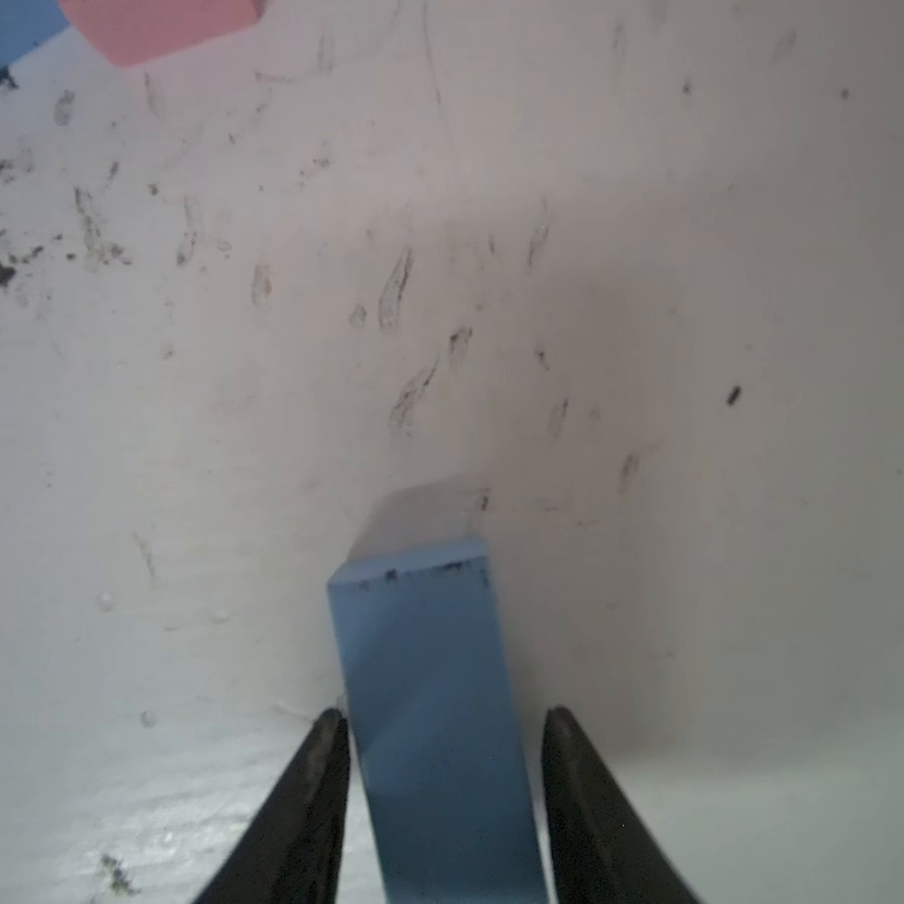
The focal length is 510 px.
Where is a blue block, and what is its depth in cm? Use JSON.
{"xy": [416, 623], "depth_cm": 8.5}
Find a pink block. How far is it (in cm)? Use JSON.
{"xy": [135, 29], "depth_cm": 9.1}
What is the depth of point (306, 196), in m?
0.10
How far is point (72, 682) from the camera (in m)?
0.10
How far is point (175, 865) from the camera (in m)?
0.10
